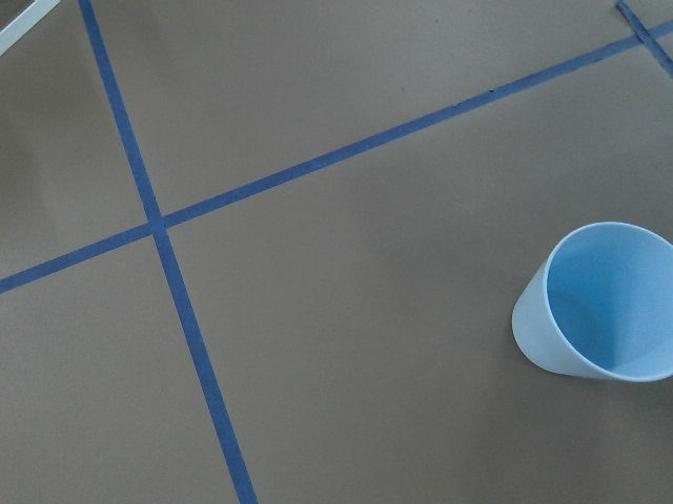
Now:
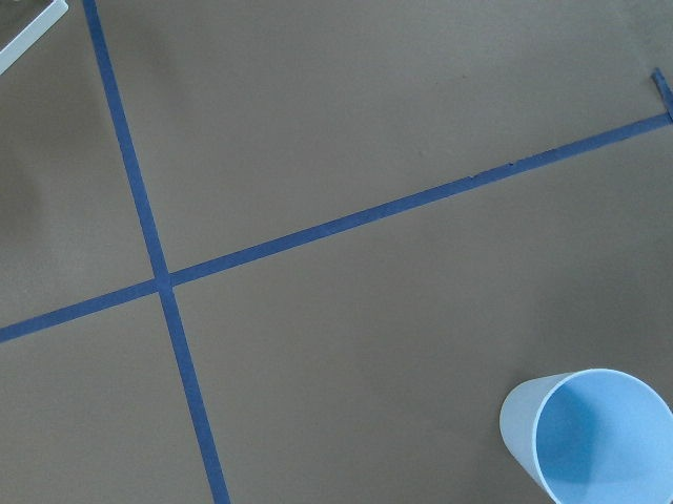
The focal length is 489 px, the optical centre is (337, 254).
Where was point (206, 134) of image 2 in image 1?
[195, 90]
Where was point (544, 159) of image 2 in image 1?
[523, 83]
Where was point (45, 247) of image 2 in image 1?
[40, 203]
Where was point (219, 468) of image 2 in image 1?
[221, 403]
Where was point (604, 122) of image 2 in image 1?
[576, 47]
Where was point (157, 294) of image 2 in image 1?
[151, 237]
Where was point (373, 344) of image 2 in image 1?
[373, 266]
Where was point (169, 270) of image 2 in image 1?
[163, 213]
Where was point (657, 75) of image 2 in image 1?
[621, 4]
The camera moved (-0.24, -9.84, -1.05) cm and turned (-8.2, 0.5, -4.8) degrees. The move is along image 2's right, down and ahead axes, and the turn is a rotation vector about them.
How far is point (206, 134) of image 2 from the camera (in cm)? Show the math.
Match in image 1: (195, 90)
Lens distortion: small
With the camera's turn undone = (195, 90) rotated by (8.2, -0.5, 4.8) degrees = (199, -5)
Parallax in y = -5 - 134 = -139 px
Pixels from centre = -5 - 254 = -259 px
Depth = (focal length × move down - pixels from centre × move ahead) / parallax = (489 × (-9.84) - (-259) × (-1.05)) / (-139) = (-4811.76 - 271.95) / (-139) = -5083.71 / (-139) = 36.6 cm
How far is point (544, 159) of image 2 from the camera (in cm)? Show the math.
Match in image 1: (523, 83)
Lens distortion: small
With the camera's turn undone = (523, 83) rotated by (8.2, -0.5, 4.8) degrees = (547, 18)
Parallax in y = 18 - 159 = -141 px
Pixels from centre = 18 - 254 = -236 px
Depth = (focal length × move down - pixels from centre × move ahead) / parallax = (489 × (-9.84) - (-236) × (-1.05)) / (-141) = (-4811.76 - 247.8) / (-141) = -5059.56 / (-141) = 35.9 cm
